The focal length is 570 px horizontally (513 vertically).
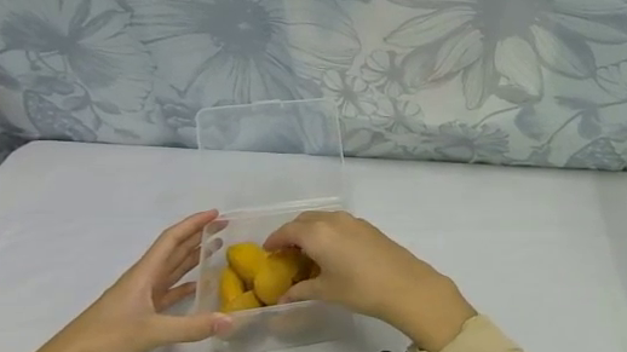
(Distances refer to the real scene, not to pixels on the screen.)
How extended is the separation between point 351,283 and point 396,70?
0.231 metres

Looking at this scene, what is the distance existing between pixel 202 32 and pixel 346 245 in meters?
0.295

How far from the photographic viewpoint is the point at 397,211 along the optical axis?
0.615 metres

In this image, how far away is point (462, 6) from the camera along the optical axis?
0.455 metres

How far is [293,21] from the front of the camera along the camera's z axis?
539 millimetres

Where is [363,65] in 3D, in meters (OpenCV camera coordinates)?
(0.047, -0.117, 0.538)

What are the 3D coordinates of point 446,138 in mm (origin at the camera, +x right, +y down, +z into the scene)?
(143, -44, 605)

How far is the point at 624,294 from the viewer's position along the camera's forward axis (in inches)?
20.09

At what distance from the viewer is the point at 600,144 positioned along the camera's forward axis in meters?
0.555

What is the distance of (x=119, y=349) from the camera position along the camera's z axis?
1.502 ft

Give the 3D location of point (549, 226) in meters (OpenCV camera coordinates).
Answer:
(0.247, 0.062, 0.574)

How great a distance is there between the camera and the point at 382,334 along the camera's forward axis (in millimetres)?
514

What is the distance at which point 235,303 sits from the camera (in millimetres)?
506

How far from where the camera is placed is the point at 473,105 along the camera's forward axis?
1.772ft
